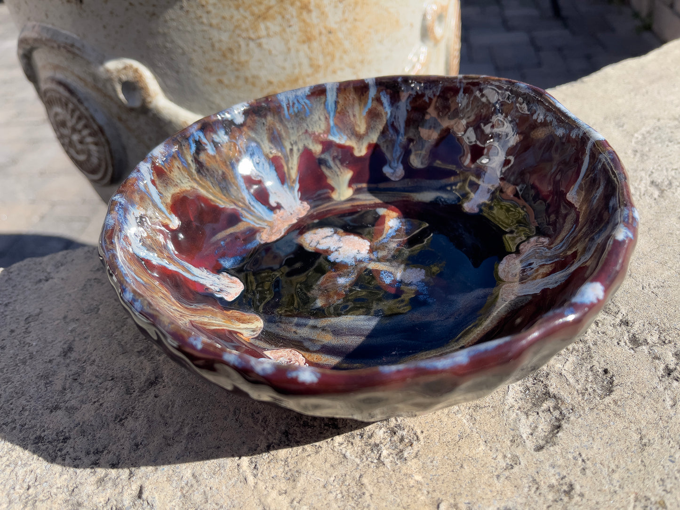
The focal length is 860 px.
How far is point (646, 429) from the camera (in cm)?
23.9
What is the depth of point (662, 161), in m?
0.337
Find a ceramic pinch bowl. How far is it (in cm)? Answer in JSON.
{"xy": [373, 243], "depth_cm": 30.3}
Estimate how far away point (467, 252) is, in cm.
29.2
